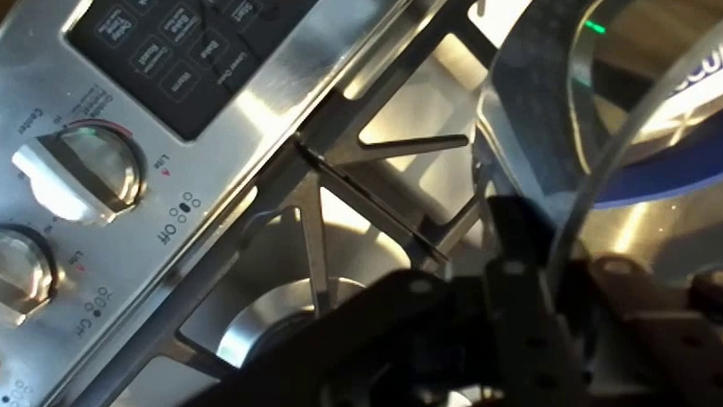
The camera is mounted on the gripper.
**Compute the depth of the spot at x=282, y=263 in camera coordinates. [cm] Number only.**
46.5

**Compute the depth of the spot at x=329, y=217 in camera coordinates. [cm] Number only.**
44.6

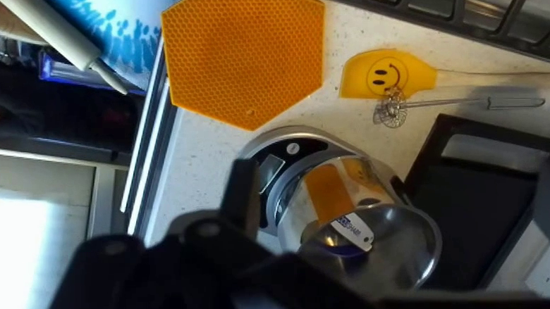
**Compute the depth of the spot at x=500, y=70 in camera coordinates. [cm] Number only.**
62.4

**Compute the depth of the spot at x=479, y=86 in camera coordinates. [cm] Number only.**
63.0

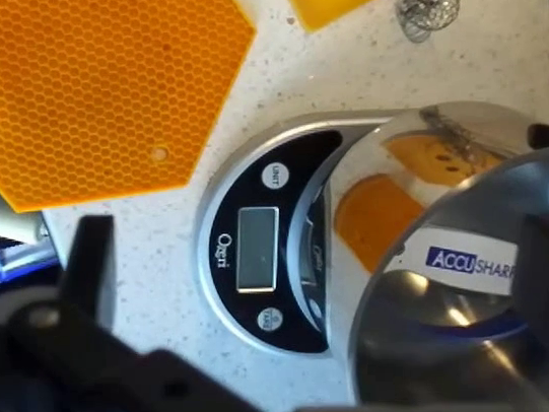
**Compute the depth of the spot at x=97, y=381 in camera coordinates. [cm] Number only.**
9.3

**Compute the depth of the spot at x=449, y=279 in camera coordinates. [cm] Number only.**
41.8

